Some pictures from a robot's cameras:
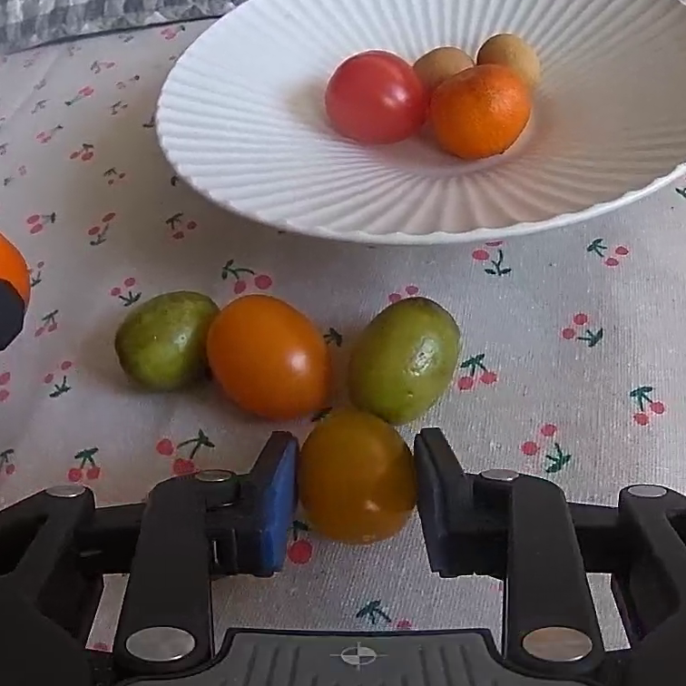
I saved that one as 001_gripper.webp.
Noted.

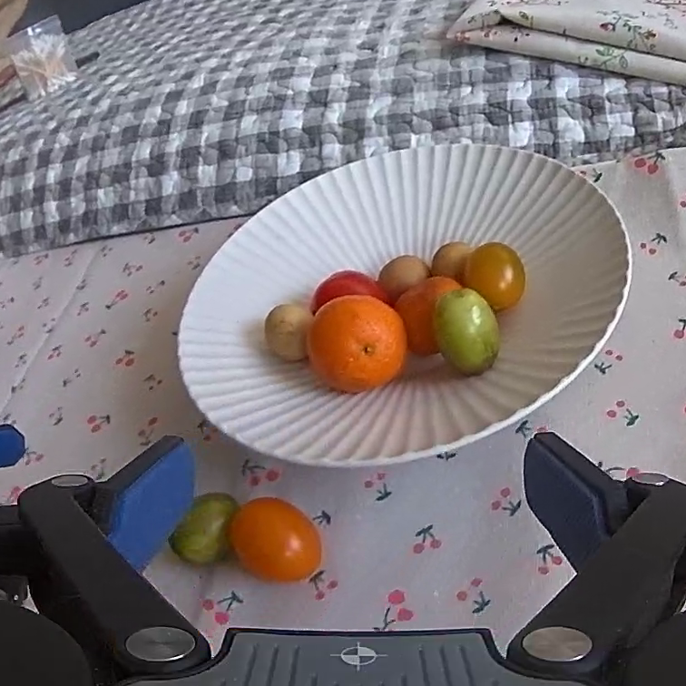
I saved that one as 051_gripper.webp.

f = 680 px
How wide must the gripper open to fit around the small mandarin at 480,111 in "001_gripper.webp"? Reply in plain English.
The estimated width of the small mandarin at 480,111 in "001_gripper.webp" is 39 millimeters.
